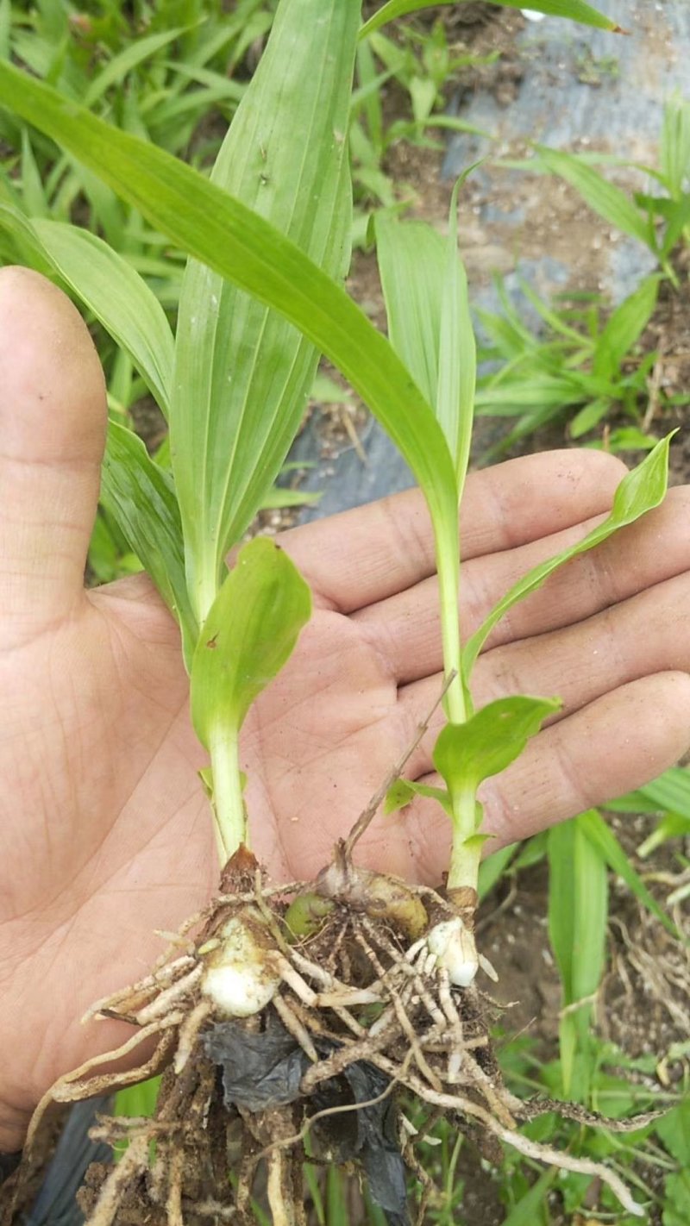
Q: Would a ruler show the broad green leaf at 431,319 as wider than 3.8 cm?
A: no
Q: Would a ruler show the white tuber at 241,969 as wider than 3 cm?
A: no
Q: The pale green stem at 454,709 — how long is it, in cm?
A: 7.2 cm
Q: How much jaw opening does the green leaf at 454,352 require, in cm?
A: 0.7 cm
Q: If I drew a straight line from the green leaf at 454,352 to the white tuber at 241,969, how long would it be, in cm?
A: 13.1 cm
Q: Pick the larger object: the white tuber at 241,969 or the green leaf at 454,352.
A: the green leaf
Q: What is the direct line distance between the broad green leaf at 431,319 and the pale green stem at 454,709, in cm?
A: 8.4 cm
